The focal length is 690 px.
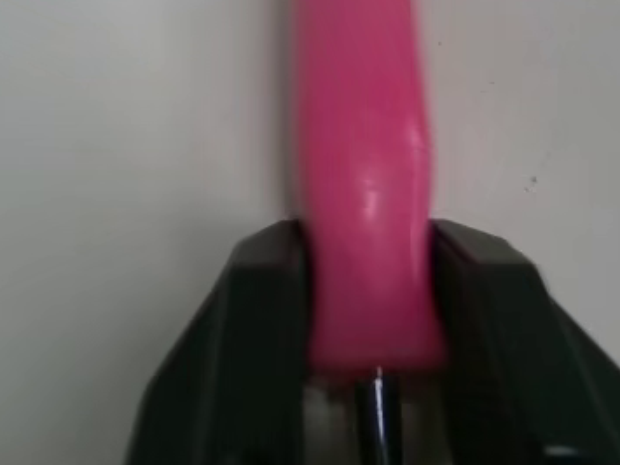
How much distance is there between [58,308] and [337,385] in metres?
0.039

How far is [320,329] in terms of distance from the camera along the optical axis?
8.5cm

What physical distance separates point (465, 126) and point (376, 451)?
0.166ft

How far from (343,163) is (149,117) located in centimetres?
3.6

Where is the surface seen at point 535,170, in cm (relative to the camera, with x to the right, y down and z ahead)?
(3.4, -0.9, 10.3)

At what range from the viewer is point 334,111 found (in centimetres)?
9.4

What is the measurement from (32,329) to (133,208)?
0.022 m

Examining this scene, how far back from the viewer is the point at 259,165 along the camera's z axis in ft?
0.338

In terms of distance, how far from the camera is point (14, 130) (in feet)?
0.354

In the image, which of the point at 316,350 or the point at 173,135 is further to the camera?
the point at 173,135

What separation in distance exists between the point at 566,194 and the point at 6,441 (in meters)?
0.083

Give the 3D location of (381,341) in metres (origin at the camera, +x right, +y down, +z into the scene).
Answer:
(0.008, 0.013, 0.083)

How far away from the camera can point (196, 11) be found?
0.117m

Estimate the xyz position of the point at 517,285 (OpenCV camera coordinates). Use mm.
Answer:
(23, 6, 76)

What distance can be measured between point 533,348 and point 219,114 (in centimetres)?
6.1

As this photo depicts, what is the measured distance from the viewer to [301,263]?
8.4 cm

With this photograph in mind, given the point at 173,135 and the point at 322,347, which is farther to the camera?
the point at 173,135

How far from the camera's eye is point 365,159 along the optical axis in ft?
0.295

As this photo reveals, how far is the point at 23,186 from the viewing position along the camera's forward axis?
0.104m

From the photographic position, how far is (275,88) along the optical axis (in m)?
0.110

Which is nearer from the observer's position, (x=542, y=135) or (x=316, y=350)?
(x=316, y=350)
